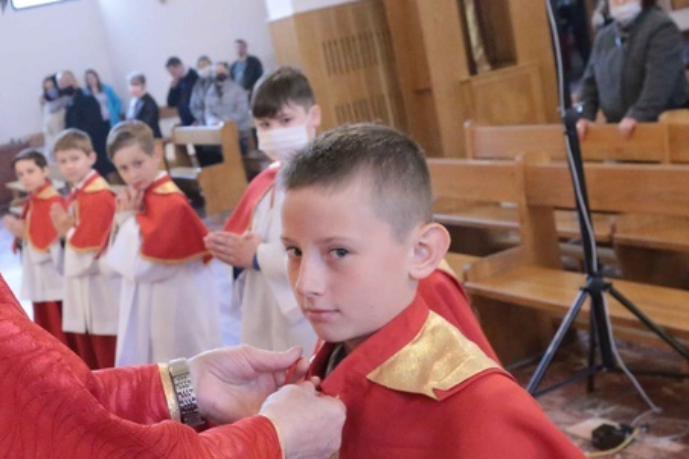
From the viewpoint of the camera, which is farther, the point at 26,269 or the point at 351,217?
the point at 26,269

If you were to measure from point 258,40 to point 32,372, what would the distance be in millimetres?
13949

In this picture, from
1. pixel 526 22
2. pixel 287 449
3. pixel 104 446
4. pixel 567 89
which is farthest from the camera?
pixel 526 22

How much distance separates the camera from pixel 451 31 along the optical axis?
9508mm

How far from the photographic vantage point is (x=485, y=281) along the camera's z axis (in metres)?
4.90

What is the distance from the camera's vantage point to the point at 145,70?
1708 cm

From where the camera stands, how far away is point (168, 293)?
4640 mm

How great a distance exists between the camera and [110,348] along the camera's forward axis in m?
5.40

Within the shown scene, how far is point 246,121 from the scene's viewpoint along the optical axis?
11909mm

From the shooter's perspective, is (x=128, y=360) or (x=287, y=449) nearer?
(x=287, y=449)

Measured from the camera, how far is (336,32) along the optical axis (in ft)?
32.1

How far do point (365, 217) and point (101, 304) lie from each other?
3.85 meters

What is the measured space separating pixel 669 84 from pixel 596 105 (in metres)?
0.75

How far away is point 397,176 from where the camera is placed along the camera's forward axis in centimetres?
167

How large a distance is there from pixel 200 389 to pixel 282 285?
5.72ft

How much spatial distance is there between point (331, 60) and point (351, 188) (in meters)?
8.27

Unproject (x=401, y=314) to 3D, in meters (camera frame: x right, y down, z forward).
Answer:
(0.09, 0.13, 1.62)

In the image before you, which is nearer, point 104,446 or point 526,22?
point 104,446

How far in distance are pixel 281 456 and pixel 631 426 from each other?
2889 millimetres

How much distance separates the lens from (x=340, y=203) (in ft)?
5.31

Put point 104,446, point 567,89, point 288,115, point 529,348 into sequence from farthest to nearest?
point 529,348 > point 567,89 > point 288,115 > point 104,446

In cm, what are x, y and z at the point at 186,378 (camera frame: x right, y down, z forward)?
(-27, 25, 172)

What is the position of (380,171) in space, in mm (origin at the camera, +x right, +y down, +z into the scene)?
(56, -91, 1652)
